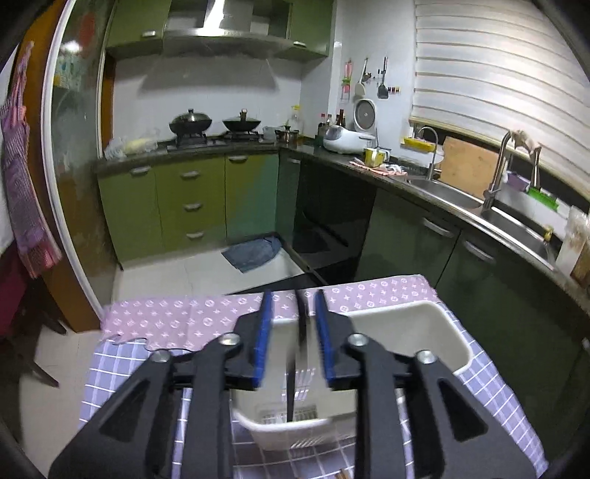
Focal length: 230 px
Query: which is nearer, the point at column 356, row 275 or the point at column 248, row 202
Result: the point at column 356, row 275
Query: Has the point at column 171, row 236 got more than 2m of space between it and the camera?
Result: no
Query: The point at column 248, row 202 and the point at column 184, row 189: distance?
Result: 0.48m
Query: If I'm looking through this camera, how far away is the point at column 230, row 115?
Result: 1.68m
Query: Which sits closer to the camera, the point at column 328, row 233 or the point at column 438, row 290, in this frame?
Result: the point at column 438, row 290
Query: How far from the camera would you say the point at column 184, row 189 is?
Result: 1.33m
